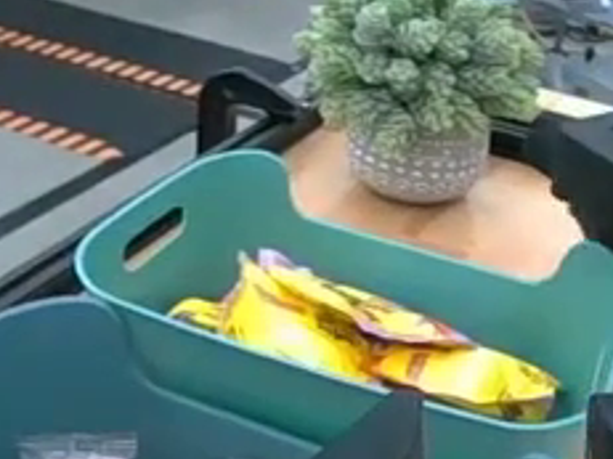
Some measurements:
Compare the depth of the point at (134,428) and the point at (327,3); which is closer to the camera? -> point at (134,428)
Give me the depth of the point at (83,171). Answer in m. Digits only. -> 2.390
How far is the point at (502,386) from me, looking through this camera, in m? Digits only. -> 0.352
What's the camera depth reading for the point at (333,86), in m? Digits only. -> 0.527
Please determine how far apart the point at (502,386) and the point at (327,3) are. Answer in m. Digits only. -> 0.291
What's the depth of the point at (335,330) in this frame, in m? Digits only. -> 0.357
How much distance lies between the point at (333,86) and the point at (134,428), point to point, in m? Digits only. -> 0.274
